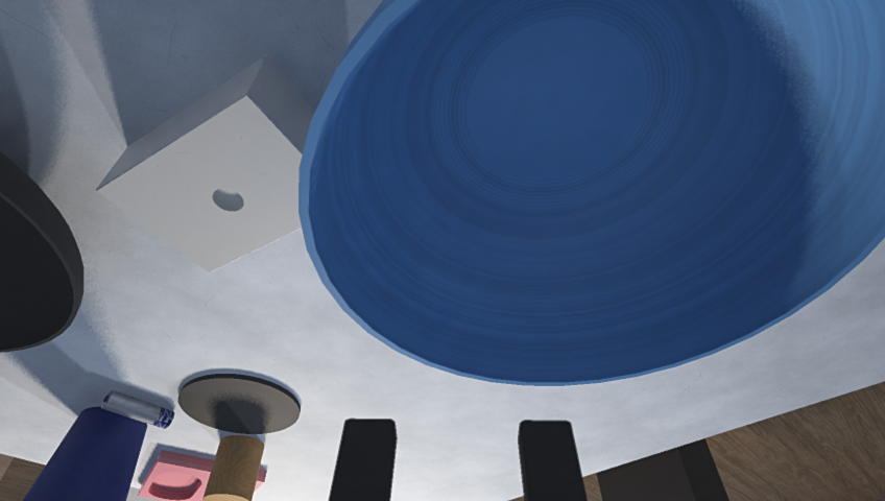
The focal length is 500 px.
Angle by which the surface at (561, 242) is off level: 48°
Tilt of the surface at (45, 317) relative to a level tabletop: 62°
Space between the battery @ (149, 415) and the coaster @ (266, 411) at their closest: 0.9 cm
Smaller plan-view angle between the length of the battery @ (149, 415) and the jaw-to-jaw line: 49°
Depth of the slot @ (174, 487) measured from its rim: 1.0 cm
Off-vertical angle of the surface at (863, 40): 16°
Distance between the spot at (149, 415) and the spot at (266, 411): 8.8 cm
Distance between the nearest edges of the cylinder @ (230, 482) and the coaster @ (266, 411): 1.2 cm
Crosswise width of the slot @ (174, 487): 4.3 cm
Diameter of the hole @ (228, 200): 1.3 cm
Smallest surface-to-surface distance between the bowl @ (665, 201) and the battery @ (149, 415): 29.4 cm
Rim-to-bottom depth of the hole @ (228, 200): 0.3 cm
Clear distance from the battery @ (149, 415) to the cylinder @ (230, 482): 5.4 cm
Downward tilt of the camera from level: 45°
